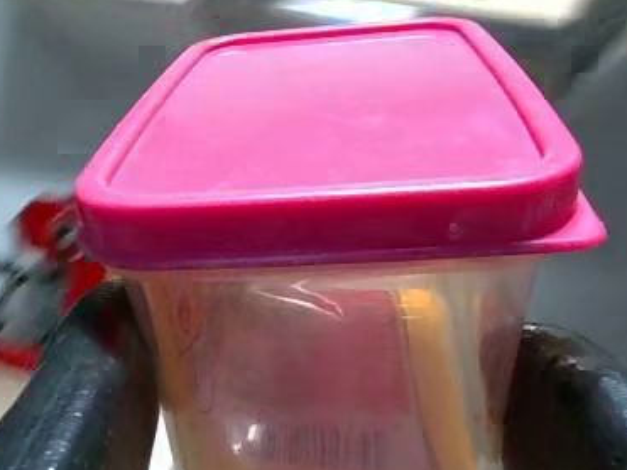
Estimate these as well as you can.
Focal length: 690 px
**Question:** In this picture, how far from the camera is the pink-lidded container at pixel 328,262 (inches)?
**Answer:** I'd estimate 2.9 in.

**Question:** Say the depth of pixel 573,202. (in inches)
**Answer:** The depth is 3.0 in.

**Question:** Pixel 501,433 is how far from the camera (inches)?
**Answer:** Roughly 3.8 in.

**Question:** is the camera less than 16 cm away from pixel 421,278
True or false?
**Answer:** True.

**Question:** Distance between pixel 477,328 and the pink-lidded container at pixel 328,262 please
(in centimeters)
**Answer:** Roughly 2.1 cm.

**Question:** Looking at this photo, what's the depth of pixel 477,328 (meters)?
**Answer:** Roughly 0.082 m.

